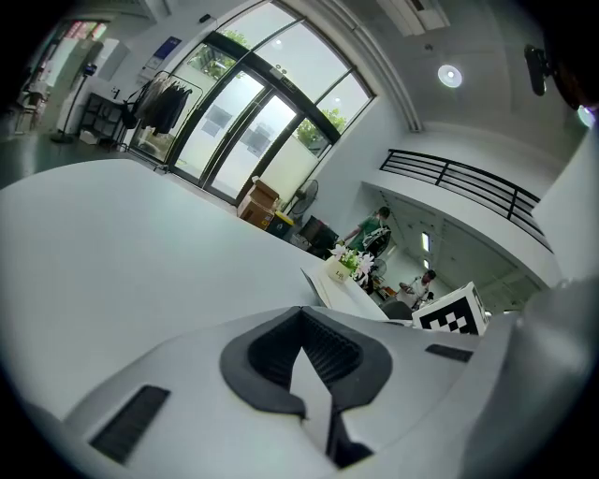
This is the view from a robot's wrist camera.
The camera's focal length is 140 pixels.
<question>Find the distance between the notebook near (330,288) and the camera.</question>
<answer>0.49m</answer>
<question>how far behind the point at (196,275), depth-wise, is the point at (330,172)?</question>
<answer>2.76m</answer>
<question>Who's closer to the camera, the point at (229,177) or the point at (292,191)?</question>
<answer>the point at (229,177)</answer>
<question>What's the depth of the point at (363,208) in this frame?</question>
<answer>3.84m</answer>
